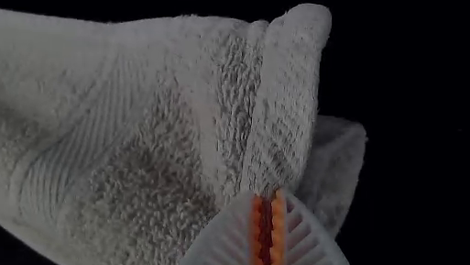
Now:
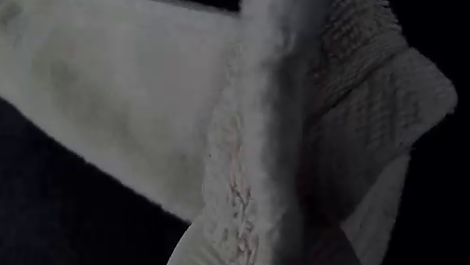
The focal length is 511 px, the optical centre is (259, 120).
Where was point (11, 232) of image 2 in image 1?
out of view
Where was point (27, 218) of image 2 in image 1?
out of view
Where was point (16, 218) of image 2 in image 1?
out of view
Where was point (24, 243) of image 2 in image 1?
out of view
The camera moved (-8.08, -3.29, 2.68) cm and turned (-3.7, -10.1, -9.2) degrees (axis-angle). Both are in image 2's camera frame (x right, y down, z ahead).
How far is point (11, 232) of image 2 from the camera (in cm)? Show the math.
Same point in image 1: out of view, so can't triangulate
Depth by eye: about 31.8 cm
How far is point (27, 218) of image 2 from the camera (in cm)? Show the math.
Same point in image 1: out of view, so can't triangulate
Depth by eye: about 31.1 cm
